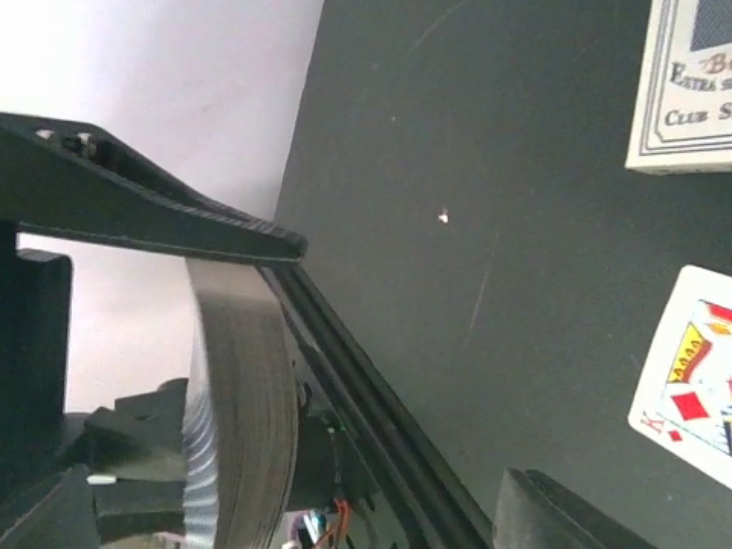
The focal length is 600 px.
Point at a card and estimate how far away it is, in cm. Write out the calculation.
Position in the image: (705, 395)
Edge pixels: (702, 269), (702, 470)
Apparent size = 470 - 269 = 201 px
Actual size ≈ 6.5 cm
Depth = focal length × actual size / apparent size = 600 × 6.5 / 201 = 19.4 cm
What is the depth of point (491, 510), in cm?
28.3
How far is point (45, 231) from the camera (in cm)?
13.0
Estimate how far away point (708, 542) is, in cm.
19.0
